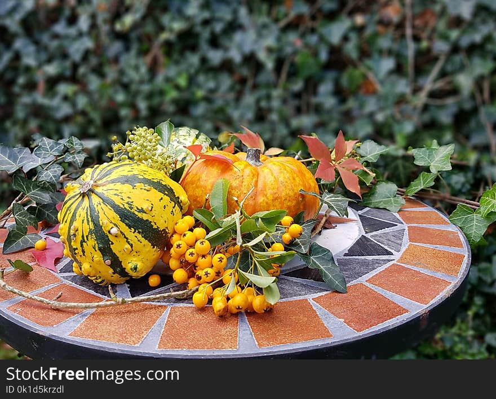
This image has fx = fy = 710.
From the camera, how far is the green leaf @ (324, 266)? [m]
Around 0.657 m

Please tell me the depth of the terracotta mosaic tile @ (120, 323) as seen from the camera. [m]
Around 0.602 m

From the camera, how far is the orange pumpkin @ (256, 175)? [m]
Around 0.712 m

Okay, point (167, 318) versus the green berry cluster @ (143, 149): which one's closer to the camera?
Point (167, 318)

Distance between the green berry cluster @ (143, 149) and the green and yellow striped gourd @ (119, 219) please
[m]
Around 0.112 m

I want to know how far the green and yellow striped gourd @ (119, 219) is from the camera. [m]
Around 0.628 m

